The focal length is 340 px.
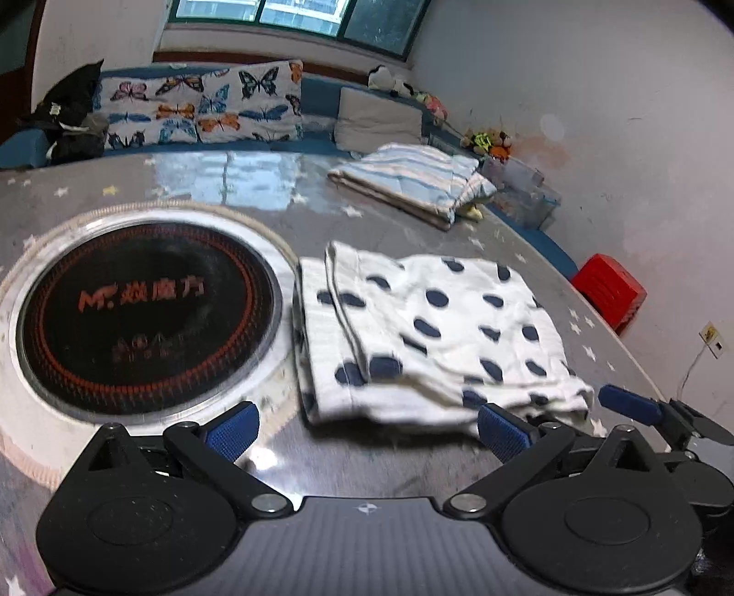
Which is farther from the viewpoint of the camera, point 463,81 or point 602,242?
point 463,81

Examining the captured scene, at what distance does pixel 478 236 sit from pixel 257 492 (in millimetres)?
526

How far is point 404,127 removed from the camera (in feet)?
6.46

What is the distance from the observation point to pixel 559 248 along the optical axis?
1688 mm

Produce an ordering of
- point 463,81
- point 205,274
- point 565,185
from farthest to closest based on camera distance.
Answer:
point 463,81 → point 565,185 → point 205,274

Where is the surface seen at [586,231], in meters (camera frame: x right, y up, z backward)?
(1.204, 0.501, -1.547)

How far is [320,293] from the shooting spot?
0.24m

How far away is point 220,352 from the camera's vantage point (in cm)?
22.7

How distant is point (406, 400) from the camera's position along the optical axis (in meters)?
0.20

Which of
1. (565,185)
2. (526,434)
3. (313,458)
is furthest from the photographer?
(565,185)

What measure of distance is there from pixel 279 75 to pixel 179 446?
6.543 ft

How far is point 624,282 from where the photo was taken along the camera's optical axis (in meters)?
1.14

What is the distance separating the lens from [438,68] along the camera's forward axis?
218.3 cm

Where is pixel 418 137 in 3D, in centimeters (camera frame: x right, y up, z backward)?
(33.6, 125.0, -204.3)

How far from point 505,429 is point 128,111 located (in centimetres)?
191.0

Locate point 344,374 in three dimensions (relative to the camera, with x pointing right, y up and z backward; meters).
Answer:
(-0.014, -0.031, -0.199)

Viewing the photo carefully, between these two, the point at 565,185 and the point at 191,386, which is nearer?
the point at 191,386

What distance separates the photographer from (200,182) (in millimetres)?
382

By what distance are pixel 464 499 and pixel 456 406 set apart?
15.4 centimetres

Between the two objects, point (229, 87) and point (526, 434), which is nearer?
point (526, 434)

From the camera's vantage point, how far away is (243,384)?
216mm

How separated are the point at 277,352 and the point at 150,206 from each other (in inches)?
9.84

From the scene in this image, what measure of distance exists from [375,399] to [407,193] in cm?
37.1
